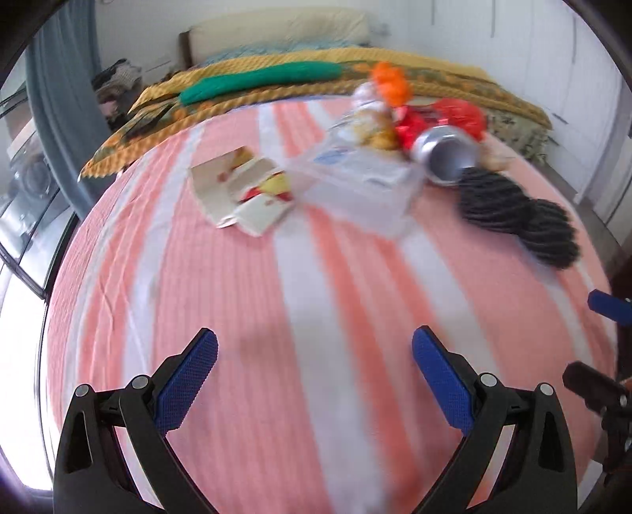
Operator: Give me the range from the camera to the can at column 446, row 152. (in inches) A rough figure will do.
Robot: 6 inches
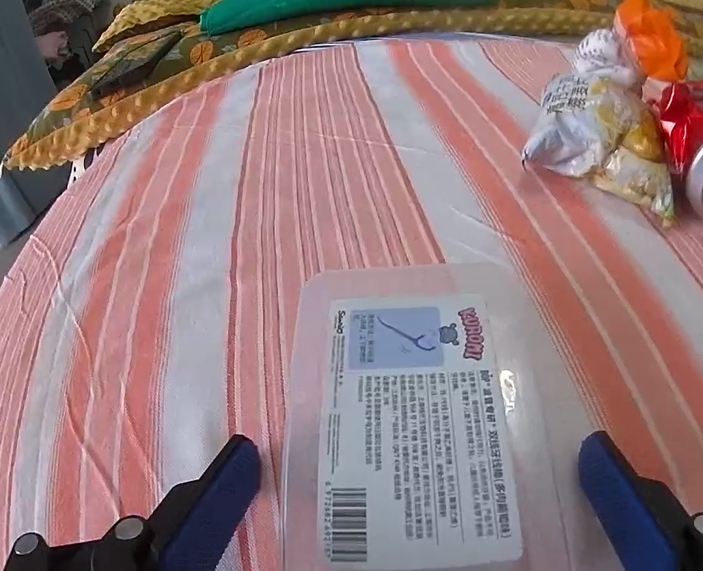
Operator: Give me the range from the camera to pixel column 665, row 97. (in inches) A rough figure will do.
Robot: 6 inches
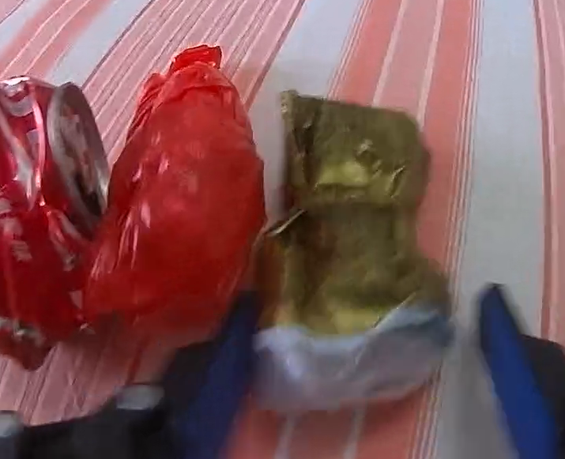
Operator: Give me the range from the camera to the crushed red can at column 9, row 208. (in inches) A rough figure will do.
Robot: 4 inches
